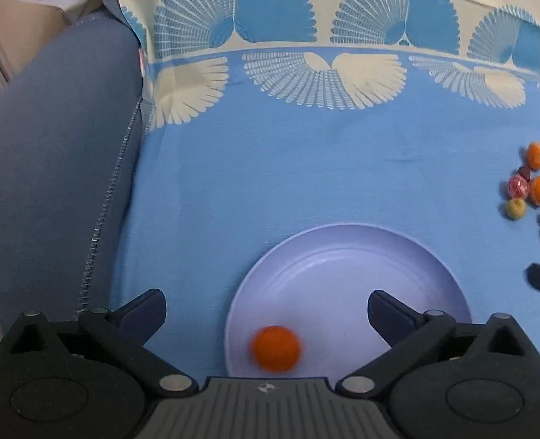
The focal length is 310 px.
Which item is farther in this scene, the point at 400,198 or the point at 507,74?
the point at 507,74

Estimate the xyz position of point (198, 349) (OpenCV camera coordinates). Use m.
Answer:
(-0.059, 0.107, 0.236)

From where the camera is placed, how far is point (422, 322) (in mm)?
93

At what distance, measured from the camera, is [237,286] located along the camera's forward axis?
270 millimetres

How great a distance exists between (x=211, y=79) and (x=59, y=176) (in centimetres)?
31.8

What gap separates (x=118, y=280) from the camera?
0.886 feet

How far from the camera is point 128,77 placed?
376 millimetres

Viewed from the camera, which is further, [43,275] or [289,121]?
[289,121]

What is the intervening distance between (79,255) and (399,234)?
0.281m

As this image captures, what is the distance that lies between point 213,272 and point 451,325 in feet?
0.741

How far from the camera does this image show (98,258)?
25.9cm

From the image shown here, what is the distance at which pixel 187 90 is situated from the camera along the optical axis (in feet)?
1.506

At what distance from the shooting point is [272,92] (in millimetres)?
441

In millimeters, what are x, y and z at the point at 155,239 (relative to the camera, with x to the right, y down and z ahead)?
(-116, 20, 298)

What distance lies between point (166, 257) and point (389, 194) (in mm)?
242

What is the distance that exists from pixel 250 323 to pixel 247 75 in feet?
1.275

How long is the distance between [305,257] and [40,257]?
21.7 centimetres

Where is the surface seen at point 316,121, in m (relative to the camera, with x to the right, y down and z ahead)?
(0.062, -0.130, 0.398)

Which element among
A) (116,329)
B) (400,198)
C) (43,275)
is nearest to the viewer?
(116,329)

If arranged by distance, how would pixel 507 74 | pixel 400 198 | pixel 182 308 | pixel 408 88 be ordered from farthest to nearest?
pixel 507 74 → pixel 408 88 → pixel 400 198 → pixel 182 308

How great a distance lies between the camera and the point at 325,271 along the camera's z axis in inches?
10.41

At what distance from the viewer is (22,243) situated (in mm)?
167
